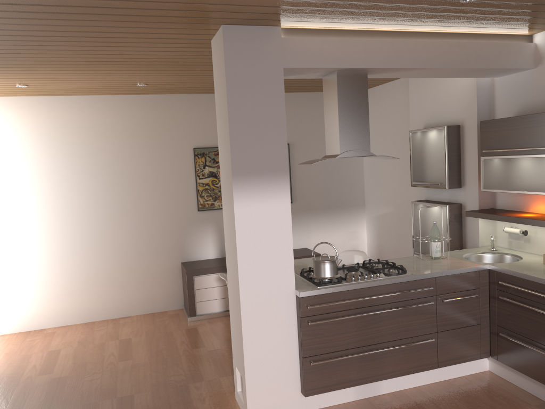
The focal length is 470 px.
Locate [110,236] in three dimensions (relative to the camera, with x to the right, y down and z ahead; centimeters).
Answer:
(-196, 38, 572)

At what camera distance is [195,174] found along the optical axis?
234 inches

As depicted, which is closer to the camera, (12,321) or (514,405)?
(514,405)

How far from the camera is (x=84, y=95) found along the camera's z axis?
552 centimetres

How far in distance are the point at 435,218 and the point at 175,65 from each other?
2879 mm

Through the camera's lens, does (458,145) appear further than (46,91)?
No

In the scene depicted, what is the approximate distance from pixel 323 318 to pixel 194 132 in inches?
134

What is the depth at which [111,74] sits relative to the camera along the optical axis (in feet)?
14.4

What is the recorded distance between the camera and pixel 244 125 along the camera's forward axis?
3.12m

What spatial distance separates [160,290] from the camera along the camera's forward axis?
5.95 m

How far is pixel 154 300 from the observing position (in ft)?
19.4

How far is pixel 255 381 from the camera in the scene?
327 centimetres

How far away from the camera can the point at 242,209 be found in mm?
3157

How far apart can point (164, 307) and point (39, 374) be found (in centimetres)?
185

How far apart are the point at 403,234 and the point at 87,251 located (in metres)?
3.85

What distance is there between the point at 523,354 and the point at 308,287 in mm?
1661

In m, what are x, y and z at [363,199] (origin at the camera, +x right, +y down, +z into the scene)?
(1.30, -0.07, 6.71)

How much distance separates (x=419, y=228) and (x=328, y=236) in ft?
5.85

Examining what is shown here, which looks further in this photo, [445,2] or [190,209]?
[190,209]

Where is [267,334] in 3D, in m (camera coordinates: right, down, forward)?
(-0.03, 0.90, 3.27)

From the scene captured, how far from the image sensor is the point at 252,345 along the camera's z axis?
3.25 m

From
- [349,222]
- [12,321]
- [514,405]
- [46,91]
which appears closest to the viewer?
[514,405]

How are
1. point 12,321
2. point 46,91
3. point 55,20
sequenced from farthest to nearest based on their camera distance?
point 12,321 > point 46,91 > point 55,20
